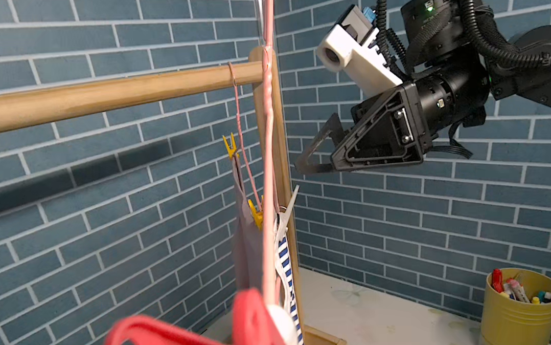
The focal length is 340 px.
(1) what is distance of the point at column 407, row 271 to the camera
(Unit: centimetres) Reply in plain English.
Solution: Its depth is about 91.1 centimeters.
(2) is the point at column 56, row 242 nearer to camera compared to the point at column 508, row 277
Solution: Yes
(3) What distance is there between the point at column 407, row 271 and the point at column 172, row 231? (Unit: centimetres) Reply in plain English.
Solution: Around 62.4 centimeters, point to point.
